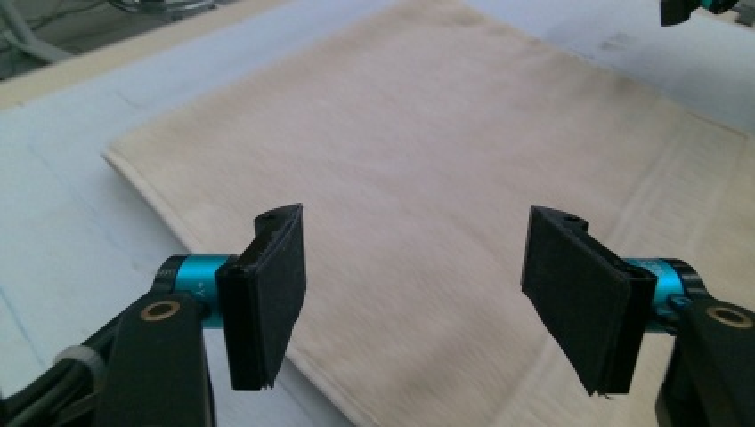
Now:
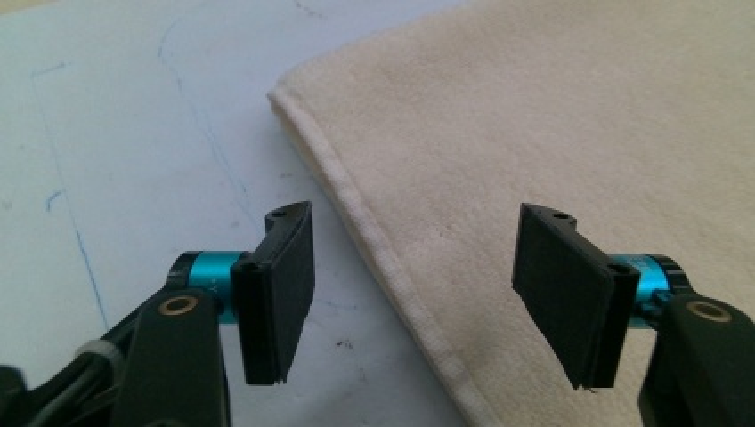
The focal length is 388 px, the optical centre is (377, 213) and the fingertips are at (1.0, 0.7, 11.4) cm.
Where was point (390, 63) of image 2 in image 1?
[176, 123]
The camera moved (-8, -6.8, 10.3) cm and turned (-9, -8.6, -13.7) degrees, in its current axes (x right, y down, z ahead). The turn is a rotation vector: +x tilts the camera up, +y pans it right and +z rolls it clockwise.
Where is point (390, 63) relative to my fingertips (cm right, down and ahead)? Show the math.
Match in image 1: (176, 123)
Lens distortion: small
With the camera's turn undone = (176, 123) rotated by (9, 8.6, 13.7) degrees = (269, 25)
Shift in x = 269 − 390 = -121 px
Pixels from centre = 269 − 377 = -108 px
Depth = (focal length × move right − pixels from centre × move ahead) ÷ shift = (388 × (-8) − (-108) × 10.3) ÷ (-121) = (-3104 − (-1112.4)) ÷ (-121) = -1991.6 ÷ (-121) = 16.5 cm
Right of the camera = (x − centre x) × depth ÷ focal length = (390 − 377) × 16.5 ÷ 388 = 0.6 cm
Down from the camera = (y − centre y) × depth ÷ focal length = (63 − 213) × 16.5 ÷ 388 = -6.4 cm
Offset = (right, down, depth) − fingertips = (0.6, -6.4, 16.5) − (1.0, 0.7, 11.4) = (-0.4, -7.1, 5.1) cm
Between the fingers? no
